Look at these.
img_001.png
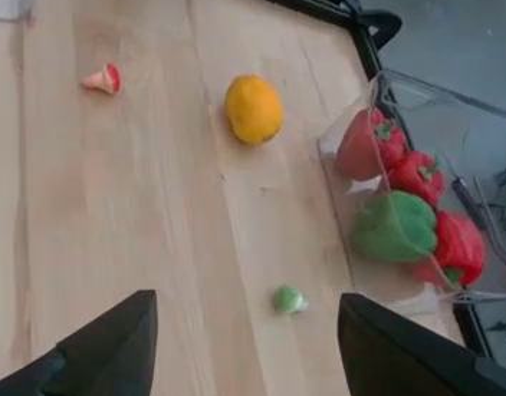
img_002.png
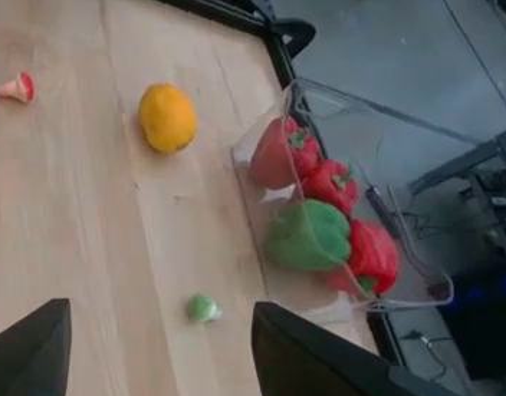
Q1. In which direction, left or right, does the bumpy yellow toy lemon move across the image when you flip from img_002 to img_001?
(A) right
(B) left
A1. A

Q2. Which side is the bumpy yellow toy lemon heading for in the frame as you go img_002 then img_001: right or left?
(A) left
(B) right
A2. B

